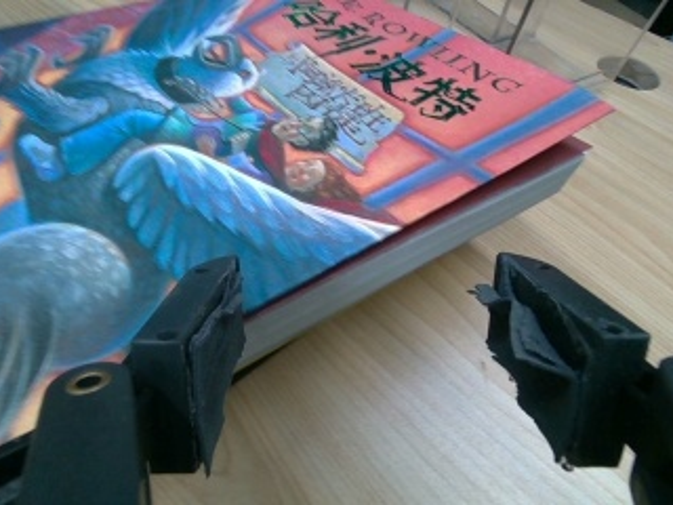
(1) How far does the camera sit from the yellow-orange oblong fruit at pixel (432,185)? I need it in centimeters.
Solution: I don't see a yellow-orange oblong fruit.
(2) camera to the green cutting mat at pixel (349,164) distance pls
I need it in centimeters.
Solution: I don't see any green cutting mat in this image.
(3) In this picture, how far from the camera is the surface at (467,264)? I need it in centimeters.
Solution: The distance from the camera to the surface at (467,264) is 22.3 centimetres.
